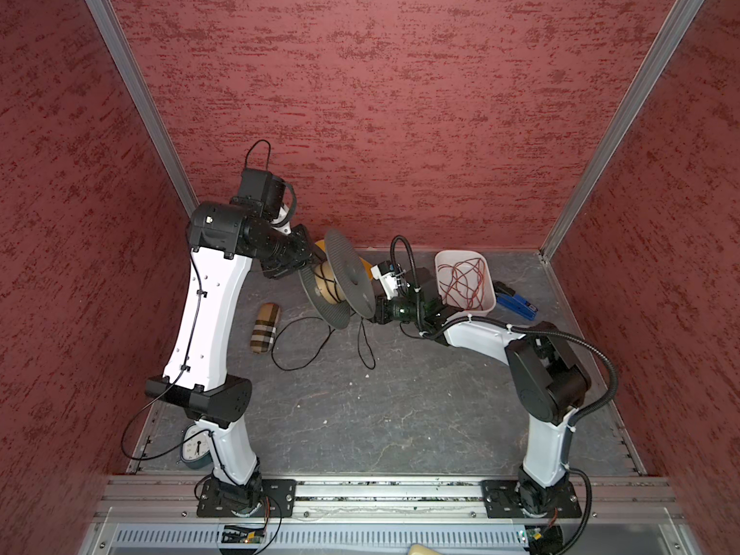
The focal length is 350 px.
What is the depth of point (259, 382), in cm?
93.5
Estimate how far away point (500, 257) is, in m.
1.223
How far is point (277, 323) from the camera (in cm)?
102.4
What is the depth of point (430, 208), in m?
1.126
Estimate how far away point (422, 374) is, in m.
0.948
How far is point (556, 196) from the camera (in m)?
1.097
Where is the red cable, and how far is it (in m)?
(469, 273), 1.164 m
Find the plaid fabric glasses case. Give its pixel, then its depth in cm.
(268, 316), 101.8 cm
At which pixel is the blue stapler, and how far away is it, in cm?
(514, 302), 106.1 cm
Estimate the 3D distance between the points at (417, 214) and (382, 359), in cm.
48.6
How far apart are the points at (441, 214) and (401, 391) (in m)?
0.581
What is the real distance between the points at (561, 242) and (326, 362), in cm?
89.0
